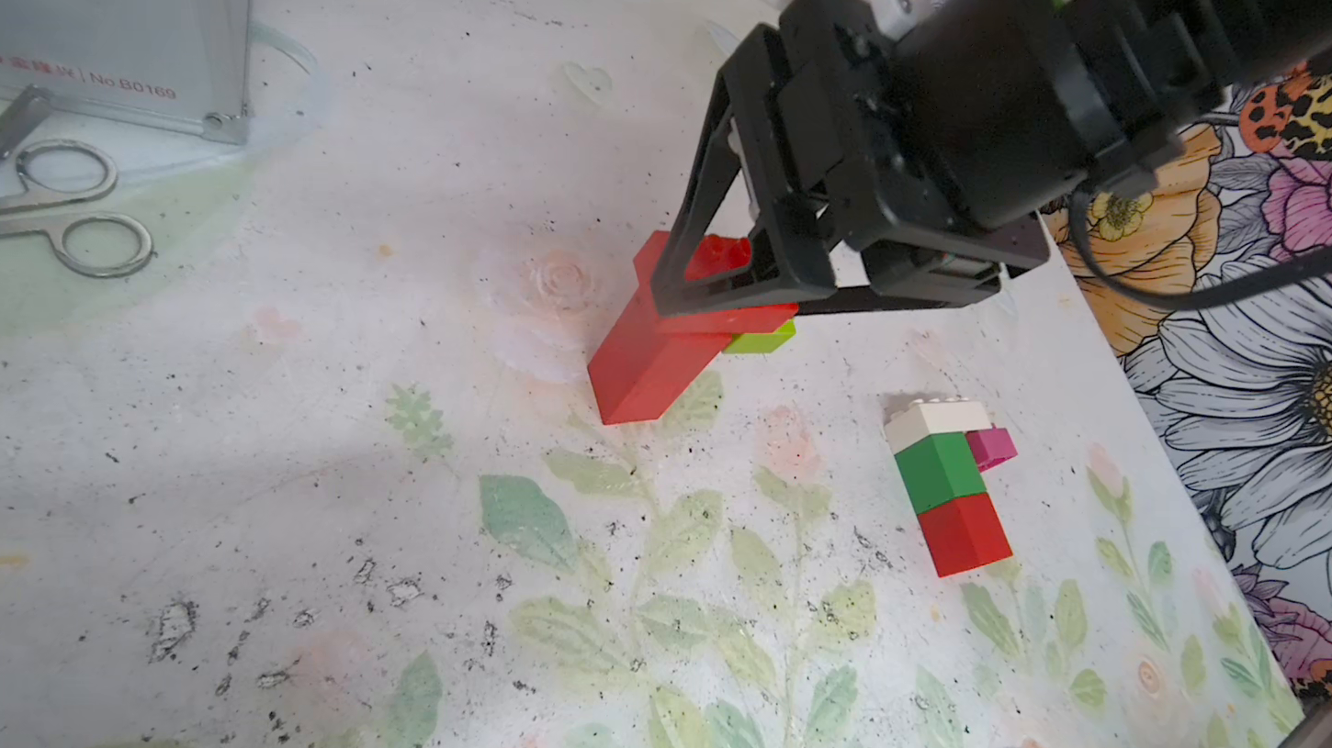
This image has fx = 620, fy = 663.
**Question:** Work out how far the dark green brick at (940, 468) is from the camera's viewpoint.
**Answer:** about 37.5 centimeters

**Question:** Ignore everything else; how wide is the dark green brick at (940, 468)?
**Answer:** about 4.3 centimeters

